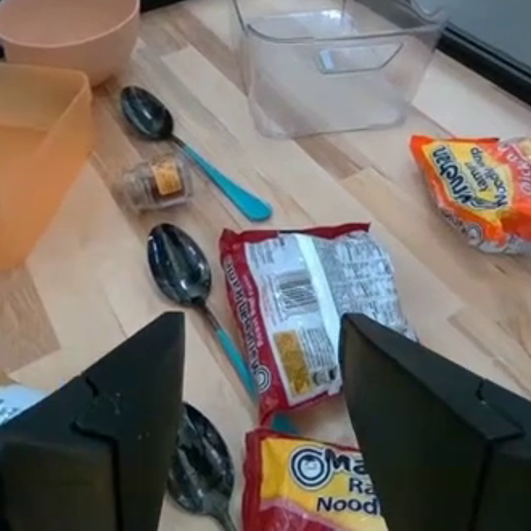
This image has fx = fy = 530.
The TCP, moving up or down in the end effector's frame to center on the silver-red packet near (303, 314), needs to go 4 inches down.
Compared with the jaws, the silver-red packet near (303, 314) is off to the right.
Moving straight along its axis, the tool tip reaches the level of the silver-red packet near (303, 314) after 8 inches.
